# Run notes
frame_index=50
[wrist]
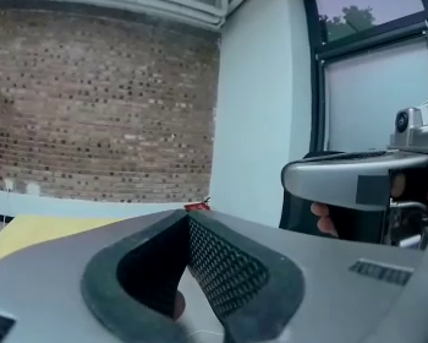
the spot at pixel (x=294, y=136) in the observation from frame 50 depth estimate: 1.3 m
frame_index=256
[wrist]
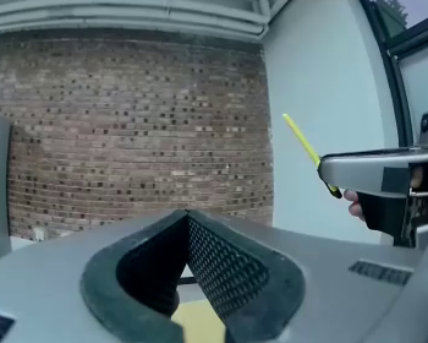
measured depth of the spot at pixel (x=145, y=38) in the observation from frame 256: 1.4 m
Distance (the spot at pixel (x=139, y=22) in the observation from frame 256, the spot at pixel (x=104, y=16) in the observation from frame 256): 0.3 m
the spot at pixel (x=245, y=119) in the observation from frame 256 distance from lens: 1.8 m
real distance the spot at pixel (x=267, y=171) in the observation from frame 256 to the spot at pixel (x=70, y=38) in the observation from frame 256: 2.4 m
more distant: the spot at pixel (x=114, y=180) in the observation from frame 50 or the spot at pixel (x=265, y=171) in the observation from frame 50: The spot at pixel (x=114, y=180) in the observation from frame 50
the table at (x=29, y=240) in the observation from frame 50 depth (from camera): 0.5 m
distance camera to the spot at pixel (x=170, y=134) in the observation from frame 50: 1.9 m
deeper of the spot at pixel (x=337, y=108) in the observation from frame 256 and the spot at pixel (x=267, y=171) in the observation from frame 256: The spot at pixel (x=267, y=171) in the observation from frame 256
